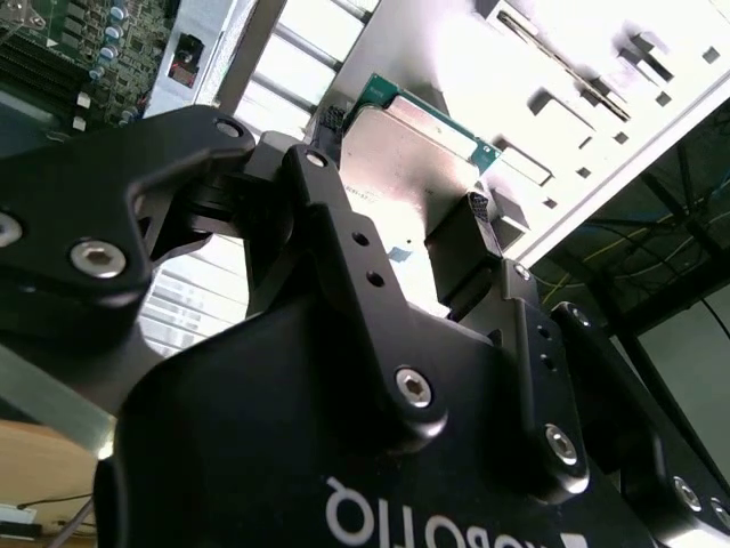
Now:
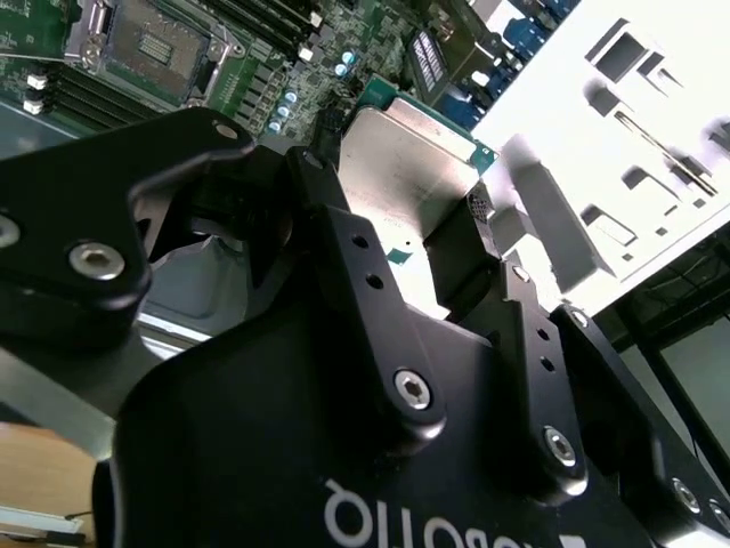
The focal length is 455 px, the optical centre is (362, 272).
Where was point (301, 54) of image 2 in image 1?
out of view
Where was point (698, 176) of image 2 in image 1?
[606, 96]
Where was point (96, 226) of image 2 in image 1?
on the gripper
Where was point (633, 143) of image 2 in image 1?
[533, 59]
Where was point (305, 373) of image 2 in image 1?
on the gripper
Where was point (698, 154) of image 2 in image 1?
[608, 74]
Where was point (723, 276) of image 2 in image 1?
[705, 262]
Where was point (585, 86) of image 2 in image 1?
out of view
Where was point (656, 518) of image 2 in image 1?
on the gripper
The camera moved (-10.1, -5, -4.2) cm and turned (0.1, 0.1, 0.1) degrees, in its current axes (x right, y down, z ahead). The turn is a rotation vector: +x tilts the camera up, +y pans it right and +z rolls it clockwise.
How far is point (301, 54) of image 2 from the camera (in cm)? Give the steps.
In image 1: out of view, so can't triangulate
Depth ≈ 29.2 cm
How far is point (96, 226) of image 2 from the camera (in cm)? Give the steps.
In image 1: it moves with the camera, so can't triangulate
Depth ≈ 6.8 cm
